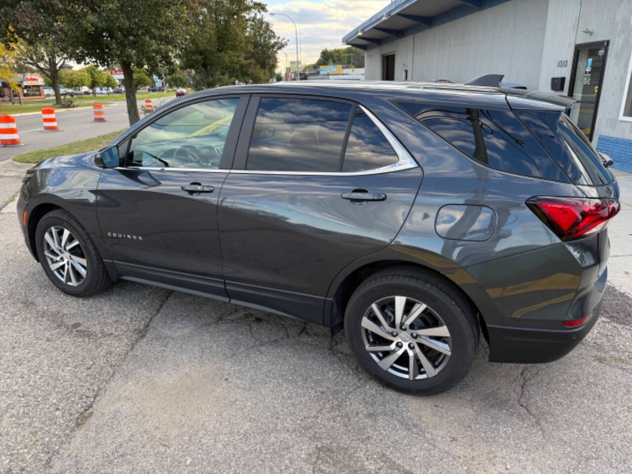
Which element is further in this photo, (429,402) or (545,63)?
(545,63)

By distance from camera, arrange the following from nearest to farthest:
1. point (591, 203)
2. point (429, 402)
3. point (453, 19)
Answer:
point (591, 203), point (429, 402), point (453, 19)

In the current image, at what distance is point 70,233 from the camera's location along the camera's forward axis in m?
3.84

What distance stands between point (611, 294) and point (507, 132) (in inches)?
98.7

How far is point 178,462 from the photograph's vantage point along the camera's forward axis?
2.28 meters

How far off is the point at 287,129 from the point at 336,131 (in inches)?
13.8

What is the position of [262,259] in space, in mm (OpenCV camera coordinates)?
(-342, 143, 2990)

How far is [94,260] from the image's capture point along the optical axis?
377 cm

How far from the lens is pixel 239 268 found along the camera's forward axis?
3.10 m

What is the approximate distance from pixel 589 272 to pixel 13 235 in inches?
238

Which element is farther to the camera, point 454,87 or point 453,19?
point 453,19

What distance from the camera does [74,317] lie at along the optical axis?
3693 millimetres

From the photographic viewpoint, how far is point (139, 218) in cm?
341

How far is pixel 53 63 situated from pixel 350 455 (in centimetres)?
5097

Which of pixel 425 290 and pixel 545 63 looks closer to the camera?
pixel 425 290

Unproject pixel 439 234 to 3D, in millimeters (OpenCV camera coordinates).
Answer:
(636, -14, 2422)

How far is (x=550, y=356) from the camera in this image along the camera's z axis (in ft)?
8.10

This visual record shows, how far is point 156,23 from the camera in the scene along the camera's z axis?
36.0ft

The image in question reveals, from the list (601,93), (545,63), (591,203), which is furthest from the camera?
(545,63)

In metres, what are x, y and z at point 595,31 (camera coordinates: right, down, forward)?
(5.35, -3.93, 8.98)

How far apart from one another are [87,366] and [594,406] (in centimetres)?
309

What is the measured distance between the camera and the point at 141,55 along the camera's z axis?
1117 centimetres

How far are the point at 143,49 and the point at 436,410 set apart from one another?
11087 millimetres
